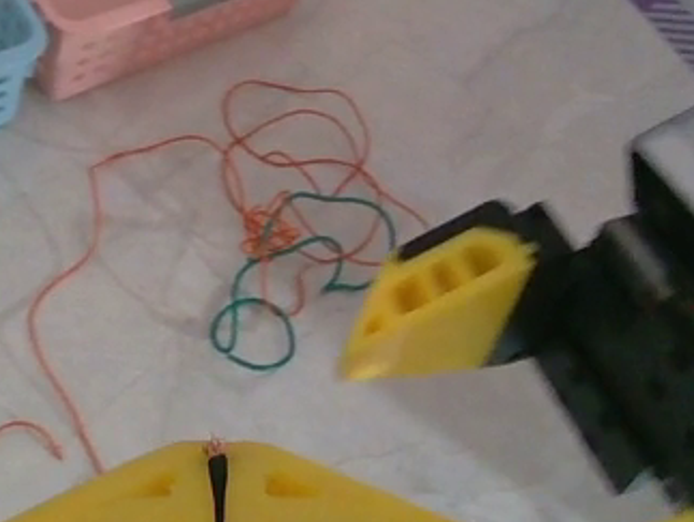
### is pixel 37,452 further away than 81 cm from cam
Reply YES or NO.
NO

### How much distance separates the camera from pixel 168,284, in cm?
45.9 cm

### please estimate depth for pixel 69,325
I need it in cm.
42.8 cm

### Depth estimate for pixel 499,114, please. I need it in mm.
611 mm

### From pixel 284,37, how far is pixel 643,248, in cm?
36.9 cm

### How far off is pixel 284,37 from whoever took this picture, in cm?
56.4 cm

